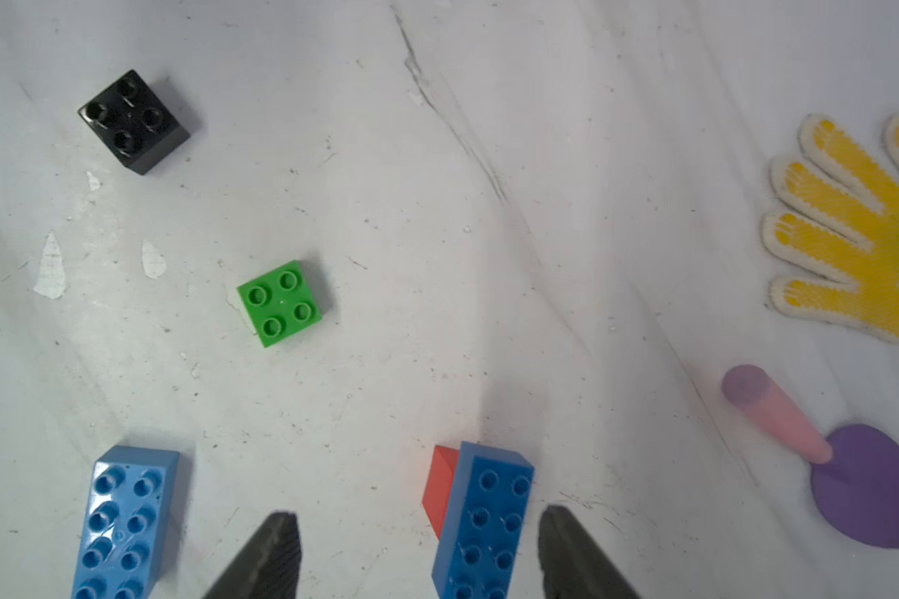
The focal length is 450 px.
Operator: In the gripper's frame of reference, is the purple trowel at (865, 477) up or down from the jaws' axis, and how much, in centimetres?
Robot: 16.6 cm down
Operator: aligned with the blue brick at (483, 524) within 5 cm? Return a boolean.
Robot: false
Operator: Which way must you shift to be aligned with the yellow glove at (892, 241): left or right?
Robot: right
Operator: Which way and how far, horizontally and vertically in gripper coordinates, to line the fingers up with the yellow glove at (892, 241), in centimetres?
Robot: 33.5 cm to the right, 3.2 cm down
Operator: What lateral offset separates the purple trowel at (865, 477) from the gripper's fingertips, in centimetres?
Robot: 31.0 cm to the right
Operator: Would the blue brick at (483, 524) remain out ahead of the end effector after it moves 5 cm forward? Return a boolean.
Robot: true
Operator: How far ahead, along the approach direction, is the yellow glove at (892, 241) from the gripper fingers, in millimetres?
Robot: ~235 mm
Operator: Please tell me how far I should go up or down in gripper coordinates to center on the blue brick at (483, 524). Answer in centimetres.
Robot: 9.6 cm down
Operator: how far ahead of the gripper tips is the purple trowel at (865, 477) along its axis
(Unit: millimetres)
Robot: ~162 mm
